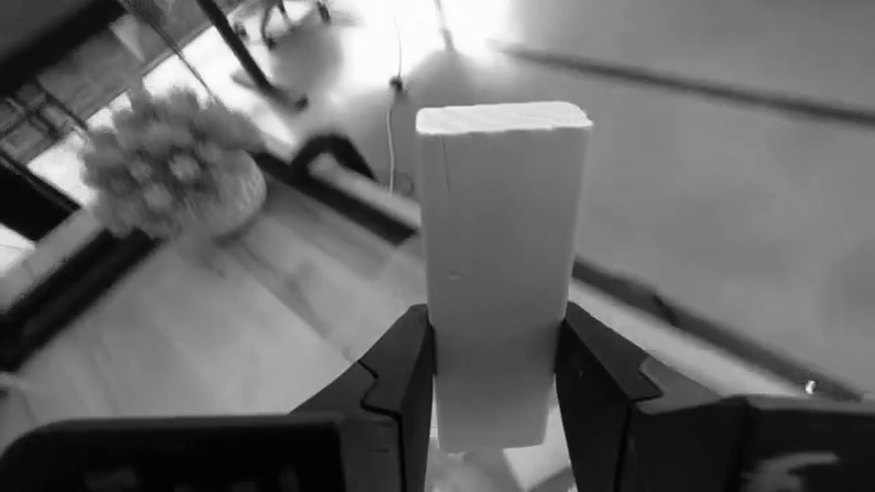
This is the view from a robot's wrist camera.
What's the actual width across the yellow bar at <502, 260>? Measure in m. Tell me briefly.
It measures about 0.029 m.
